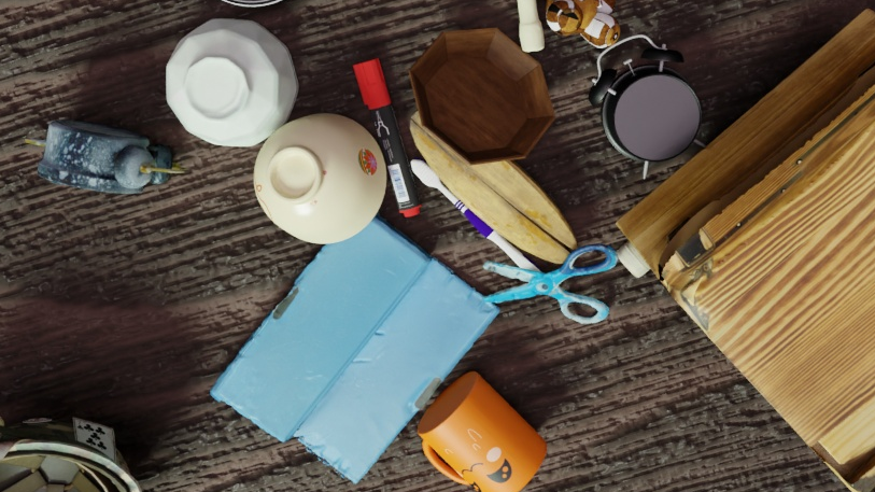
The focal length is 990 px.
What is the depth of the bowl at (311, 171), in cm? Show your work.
Edges: (252, 179), (387, 179)
Actual span across the view: about 11.6 cm
Span in the image = 387 - 252 = 135 px
Depth = focal length * actual span / span in the image = 990 * 11.6 / 135 = 85.1 cm
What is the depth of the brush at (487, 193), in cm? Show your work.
Edges: (411, 117), (570, 252)
Actual span across the view: about 18.8 cm
Span in the image = sqrt((570 - 411)^2 + (252 - 117)^2) = 209 px
Depth = focal length * actual span / span in the image = 990 * 18.8 / 209 = 89.1 cm
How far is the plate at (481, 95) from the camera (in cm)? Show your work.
Edges: (414, 93), (549, 94)
Actual span across the view: about 11.8 cm
Span in the image = sqrt((549 - 414)^2 + (94 - 93)^2) = 135 px
Depth = focal length * actual span / span in the image = 990 * 11.8 / 135 = 86.5 cm
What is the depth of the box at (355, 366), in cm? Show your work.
Edges: (428, 255), (280, 441)
Actual span across the view: about 22.3 cm
Span in the image = sqrt((428 - 280)^2 + (441 - 255)^2) = 238 px
Depth = focal length * actual span / span in the image = 990 * 22.3 / 238 = 92.8 cm
